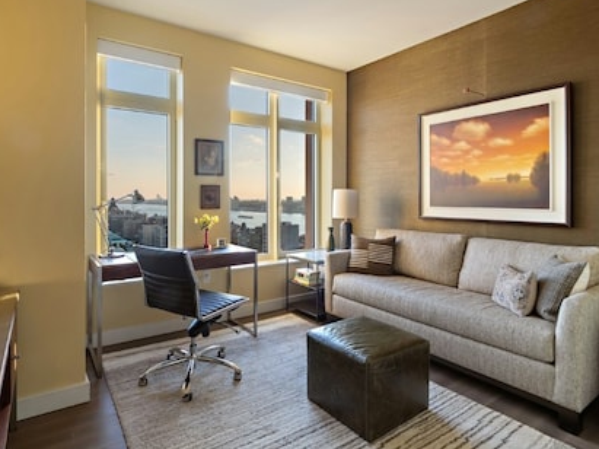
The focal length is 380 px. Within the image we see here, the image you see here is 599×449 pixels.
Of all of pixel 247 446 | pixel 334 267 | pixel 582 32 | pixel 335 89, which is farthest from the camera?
pixel 335 89

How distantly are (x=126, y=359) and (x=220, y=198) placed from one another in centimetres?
163

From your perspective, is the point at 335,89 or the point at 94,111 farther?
the point at 335,89

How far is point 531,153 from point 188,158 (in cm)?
296

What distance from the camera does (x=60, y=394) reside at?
223 cm

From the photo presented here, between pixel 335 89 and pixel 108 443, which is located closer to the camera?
pixel 108 443

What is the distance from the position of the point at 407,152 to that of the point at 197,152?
220 centimetres

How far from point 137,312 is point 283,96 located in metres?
2.77

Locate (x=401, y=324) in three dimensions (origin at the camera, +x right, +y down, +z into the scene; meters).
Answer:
(0.79, 0.77, 3.05)

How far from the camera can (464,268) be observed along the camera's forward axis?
327 centimetres

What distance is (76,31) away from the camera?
2.13 m

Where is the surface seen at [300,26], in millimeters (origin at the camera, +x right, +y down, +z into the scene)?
(7, -1875, 3429)

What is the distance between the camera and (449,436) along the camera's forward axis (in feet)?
6.86

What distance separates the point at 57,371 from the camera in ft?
7.35

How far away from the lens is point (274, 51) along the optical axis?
4.03 metres

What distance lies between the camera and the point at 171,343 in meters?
3.20

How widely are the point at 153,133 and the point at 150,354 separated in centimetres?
195

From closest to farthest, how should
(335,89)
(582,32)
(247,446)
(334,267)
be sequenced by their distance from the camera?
(247,446) < (582,32) < (334,267) < (335,89)

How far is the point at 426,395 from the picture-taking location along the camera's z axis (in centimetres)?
231

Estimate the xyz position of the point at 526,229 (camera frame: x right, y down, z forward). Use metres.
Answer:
(1.86, 0.03, 3.18)

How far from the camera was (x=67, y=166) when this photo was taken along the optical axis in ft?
7.16

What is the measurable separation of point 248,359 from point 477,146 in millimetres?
2678

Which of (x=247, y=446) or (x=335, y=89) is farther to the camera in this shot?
(x=335, y=89)
